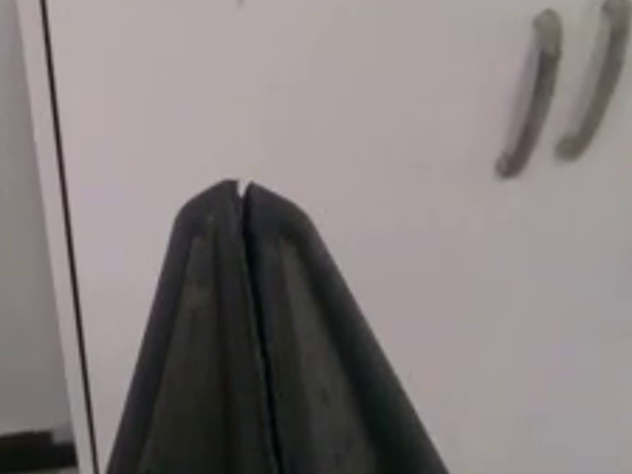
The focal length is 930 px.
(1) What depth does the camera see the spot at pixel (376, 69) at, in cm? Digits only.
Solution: 42
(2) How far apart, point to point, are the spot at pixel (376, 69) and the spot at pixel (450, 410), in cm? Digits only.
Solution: 27
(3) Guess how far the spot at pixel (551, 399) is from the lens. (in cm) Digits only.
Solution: 62
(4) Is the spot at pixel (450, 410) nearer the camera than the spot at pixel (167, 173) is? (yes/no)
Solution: No
